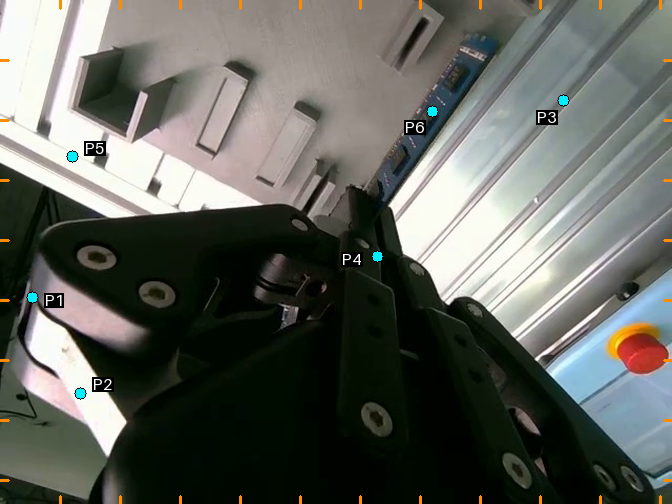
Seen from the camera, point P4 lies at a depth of 5 inches.
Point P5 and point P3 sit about 13 inches from each other.
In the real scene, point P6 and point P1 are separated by 5 inches, point to point.
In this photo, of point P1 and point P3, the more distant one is point P3.
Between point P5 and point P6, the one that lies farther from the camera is point P5.
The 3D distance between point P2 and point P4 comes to 3 inches.
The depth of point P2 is 3 inches.
